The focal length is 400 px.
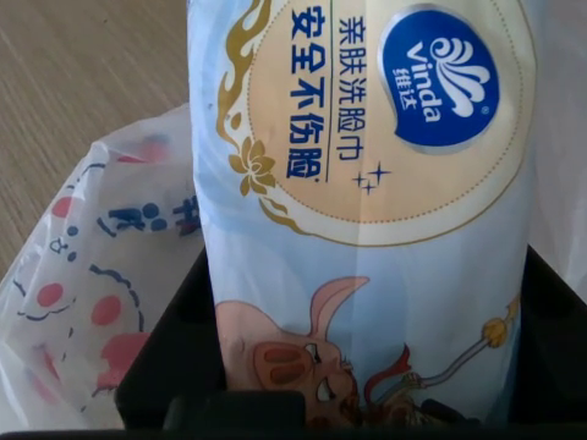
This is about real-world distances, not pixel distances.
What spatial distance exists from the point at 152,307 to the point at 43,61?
0.675ft

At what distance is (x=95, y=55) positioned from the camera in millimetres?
308

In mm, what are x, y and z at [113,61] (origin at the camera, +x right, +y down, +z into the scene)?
(-135, -119, 307)

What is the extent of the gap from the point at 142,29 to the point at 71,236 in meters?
0.200

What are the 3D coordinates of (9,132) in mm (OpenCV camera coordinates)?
(-191, -59, 280)

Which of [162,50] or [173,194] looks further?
[162,50]

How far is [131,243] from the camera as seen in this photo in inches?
9.48

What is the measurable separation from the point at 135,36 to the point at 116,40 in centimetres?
1.4

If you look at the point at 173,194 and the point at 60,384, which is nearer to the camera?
the point at 60,384

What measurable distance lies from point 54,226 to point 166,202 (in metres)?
0.065

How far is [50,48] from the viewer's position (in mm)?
310

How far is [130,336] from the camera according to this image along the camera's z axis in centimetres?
23.6

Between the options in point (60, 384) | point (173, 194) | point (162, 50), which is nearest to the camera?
point (60, 384)

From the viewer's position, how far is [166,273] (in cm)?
25.1

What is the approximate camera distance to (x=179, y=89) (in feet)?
0.976

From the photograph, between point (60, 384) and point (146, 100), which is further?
point (146, 100)

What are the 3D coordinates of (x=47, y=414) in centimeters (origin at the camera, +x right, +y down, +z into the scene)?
(-10.6, 8.4, 17.8)

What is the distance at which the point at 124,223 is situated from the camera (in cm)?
23.6

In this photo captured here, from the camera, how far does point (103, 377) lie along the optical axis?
22.6 cm

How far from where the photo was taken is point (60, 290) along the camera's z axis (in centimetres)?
19.9

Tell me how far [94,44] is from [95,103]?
0.056 metres

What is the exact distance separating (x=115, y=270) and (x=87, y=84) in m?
0.149

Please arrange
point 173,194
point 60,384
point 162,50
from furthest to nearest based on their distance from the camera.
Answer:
1. point 162,50
2. point 173,194
3. point 60,384
